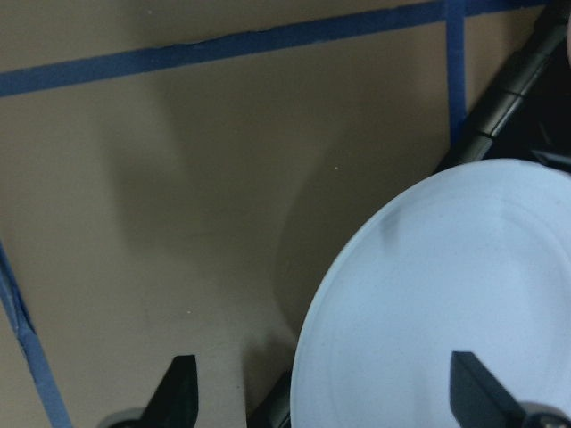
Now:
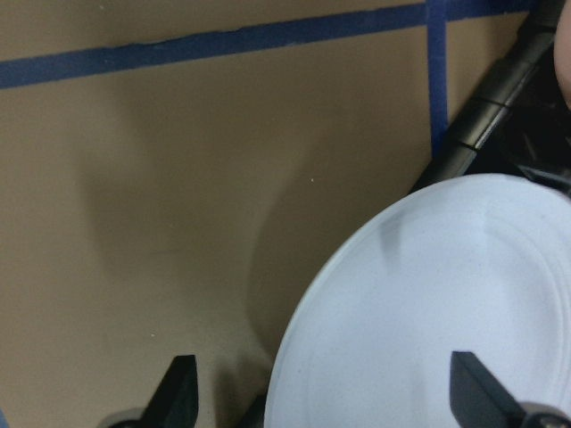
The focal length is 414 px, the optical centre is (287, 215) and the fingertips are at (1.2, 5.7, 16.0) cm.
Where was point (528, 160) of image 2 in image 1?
[541, 145]
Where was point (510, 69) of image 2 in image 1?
[526, 61]
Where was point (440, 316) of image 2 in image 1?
[458, 297]
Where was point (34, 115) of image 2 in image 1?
[89, 110]
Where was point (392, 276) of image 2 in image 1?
[407, 261]
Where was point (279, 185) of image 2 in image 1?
[306, 172]
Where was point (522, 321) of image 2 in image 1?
[540, 304]
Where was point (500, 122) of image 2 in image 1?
[516, 111]
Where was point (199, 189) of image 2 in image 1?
[231, 176]
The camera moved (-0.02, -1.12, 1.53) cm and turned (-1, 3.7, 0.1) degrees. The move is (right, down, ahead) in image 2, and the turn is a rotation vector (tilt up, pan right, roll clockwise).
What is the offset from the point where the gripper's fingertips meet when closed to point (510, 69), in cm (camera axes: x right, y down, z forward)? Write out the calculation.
Match in image 1: (526, 61)
Lens distortion: small
Corrected for the turn = (526, 61) rotated by (1, -3.7, -0.1) degrees = (493, 58)
Parallax in x = 493 - 510 = -17 px
Pixels from centre = 493 - 287 = 206 px
Depth = (focal length * move right - pixels from centre * move ahead) / parallax = (414 * (-0.02) - 206 * 1.53) / (-17) = (-8.28 - 315.18) / (-17) = -323.46 / (-17) = 19.0 cm
Right of the camera = (x - centre x) * depth / focal length = (510 - 287) * 19.0 / 414 = 10.2 cm
Down from the camera = (y - centre y) * depth / focal length = (69 - 215) * 19.0 / 414 = -6.7 cm
Offset = (right, down, depth) - fingertips = (10.2, -6.7, 19.0) - (1.2, 5.7, 16.0) = (9.0, -12.4, 3.0) cm
Would closing now pinch that exact spot? no
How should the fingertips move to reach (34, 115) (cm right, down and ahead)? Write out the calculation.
Match in image 1: (89, 110)
Lens distortion: small
Corrected for the turn = (89, 110) rotated by (1, -3.7, -0.1) degrees = (54, 99)
Parallax in x = 54 - 34 = 20 px
Pixels from centre = 54 - 287 = -233 px
Depth = (focal length * move right - pixels from centre * move ahead) / parallax = (414 * (-0.02) - (-233) * 1.53) / 20 = (-8.28 - (-356.49)) / 20 = 348.21 / 20 = 17.4 cm
Right of the camera = (x - centre x) * depth / focal length = (34 - 287) * 17.4 / 414 = -10.6 cm
Down from the camera = (y - centre y) * depth / focal length = (115 - 215) * 17.4 / 414 = -4.2 cm
Offset = (right, down, depth) - fingertips = (-10.6, -4.2, 17.4) - (1.2, 5.7, 16.0) = (-11.8, -9.9, 1.4) cm
Would closing now pinch that exact spot? no
